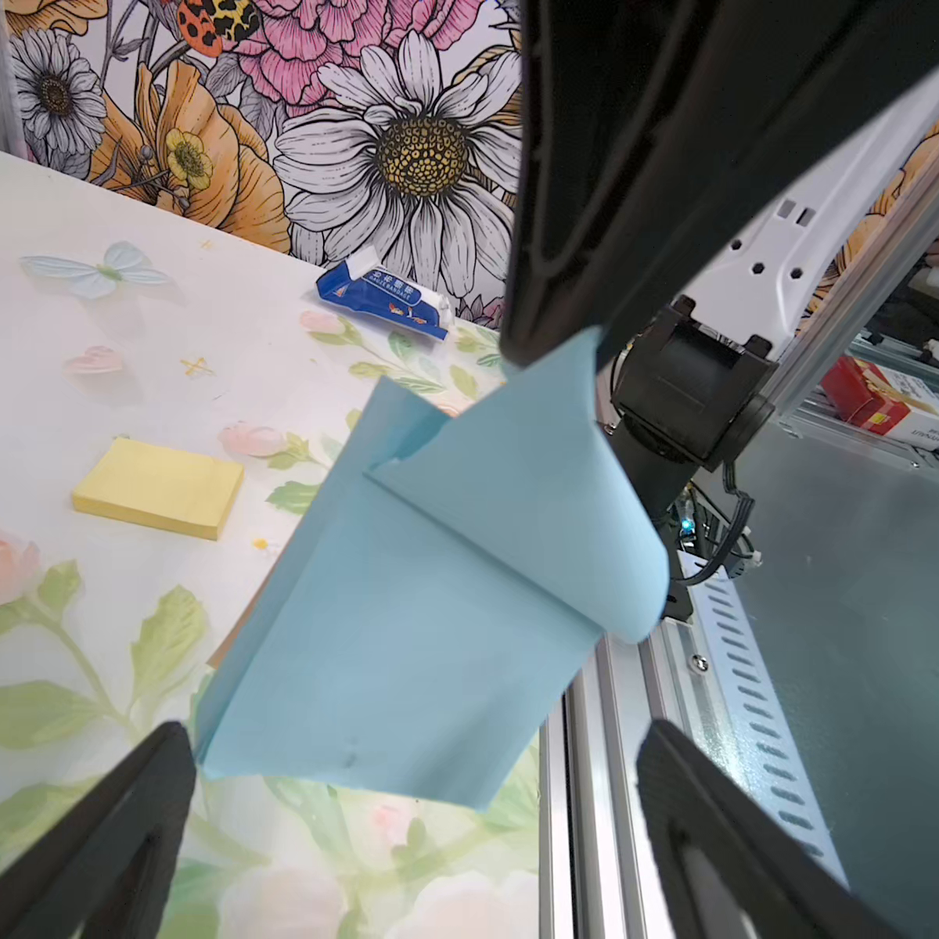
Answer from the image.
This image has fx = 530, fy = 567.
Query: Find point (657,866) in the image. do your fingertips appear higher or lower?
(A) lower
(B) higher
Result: B
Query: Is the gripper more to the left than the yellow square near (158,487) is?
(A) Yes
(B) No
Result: B
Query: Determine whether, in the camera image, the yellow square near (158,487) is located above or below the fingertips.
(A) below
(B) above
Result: B
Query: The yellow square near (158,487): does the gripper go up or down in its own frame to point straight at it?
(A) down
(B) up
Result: A
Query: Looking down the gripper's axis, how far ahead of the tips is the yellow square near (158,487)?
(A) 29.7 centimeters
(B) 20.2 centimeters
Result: B
